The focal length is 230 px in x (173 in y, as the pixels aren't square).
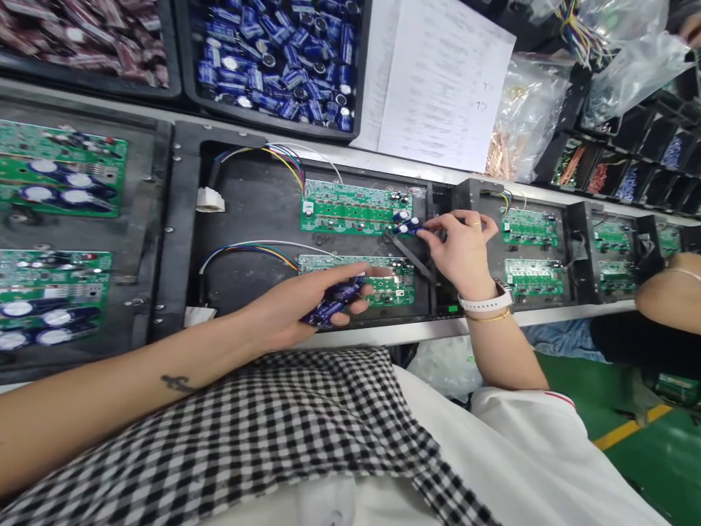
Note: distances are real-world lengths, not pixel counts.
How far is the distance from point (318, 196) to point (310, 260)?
0.380ft

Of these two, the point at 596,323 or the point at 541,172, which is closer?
the point at 541,172

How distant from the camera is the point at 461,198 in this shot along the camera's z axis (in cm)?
34.4

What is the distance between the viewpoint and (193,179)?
0.262 m

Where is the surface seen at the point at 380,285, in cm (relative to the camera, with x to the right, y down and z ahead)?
(4.3, 4.3, 32.7)

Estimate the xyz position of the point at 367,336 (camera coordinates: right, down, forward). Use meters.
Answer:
(0.026, 0.141, 0.335)

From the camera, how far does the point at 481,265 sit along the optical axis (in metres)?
0.248

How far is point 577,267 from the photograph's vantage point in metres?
0.394

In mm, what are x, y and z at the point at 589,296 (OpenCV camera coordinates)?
(487, 92, 376)

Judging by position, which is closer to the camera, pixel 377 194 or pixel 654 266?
pixel 377 194

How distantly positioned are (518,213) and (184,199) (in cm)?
50.5

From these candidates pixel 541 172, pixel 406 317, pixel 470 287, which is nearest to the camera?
pixel 470 287

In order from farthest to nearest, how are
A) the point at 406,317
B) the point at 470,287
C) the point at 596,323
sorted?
the point at 596,323 → the point at 406,317 → the point at 470,287

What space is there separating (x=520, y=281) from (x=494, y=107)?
43.3 cm

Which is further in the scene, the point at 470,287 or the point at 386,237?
the point at 386,237

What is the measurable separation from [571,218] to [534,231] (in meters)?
0.112

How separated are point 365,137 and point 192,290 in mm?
376

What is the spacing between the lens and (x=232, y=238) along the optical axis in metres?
0.306

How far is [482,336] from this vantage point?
270mm

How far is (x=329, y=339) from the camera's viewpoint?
0.330m

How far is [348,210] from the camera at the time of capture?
1.085 feet

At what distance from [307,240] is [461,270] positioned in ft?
0.660

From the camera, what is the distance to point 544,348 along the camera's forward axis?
608 millimetres
